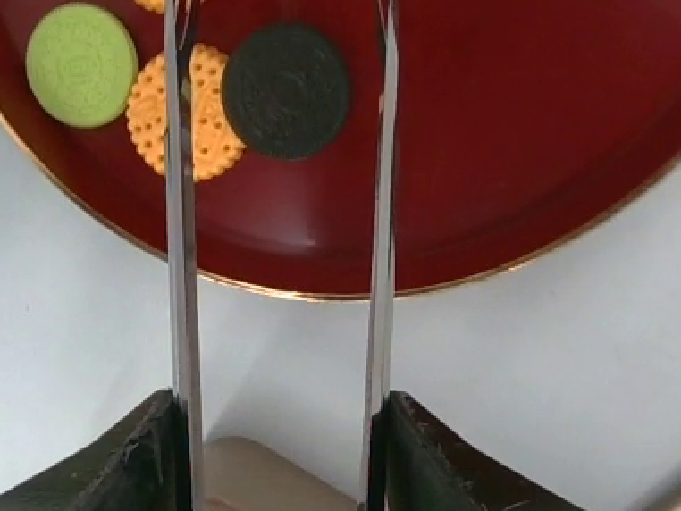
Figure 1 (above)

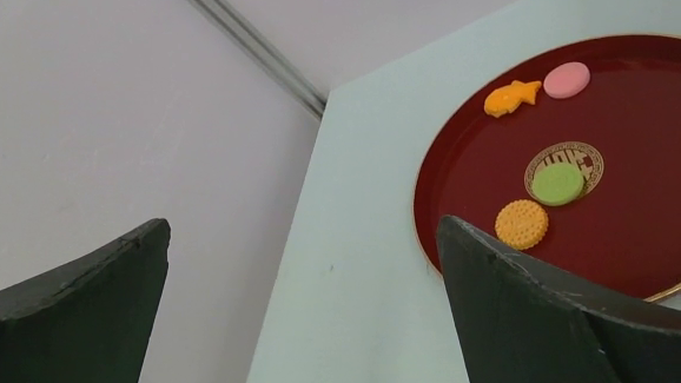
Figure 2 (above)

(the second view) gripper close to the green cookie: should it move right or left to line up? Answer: right
